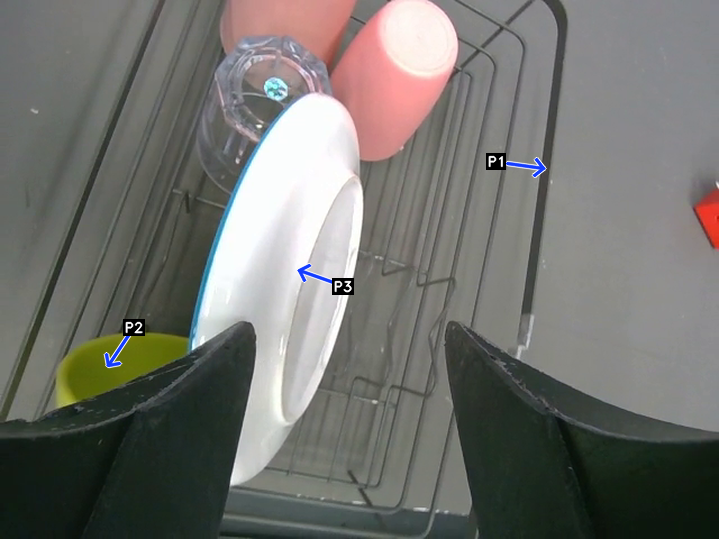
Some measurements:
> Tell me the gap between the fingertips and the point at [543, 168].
37.2 cm
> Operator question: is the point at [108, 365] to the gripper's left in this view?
yep
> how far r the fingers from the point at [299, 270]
3.9 cm
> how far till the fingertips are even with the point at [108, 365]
4.0 cm
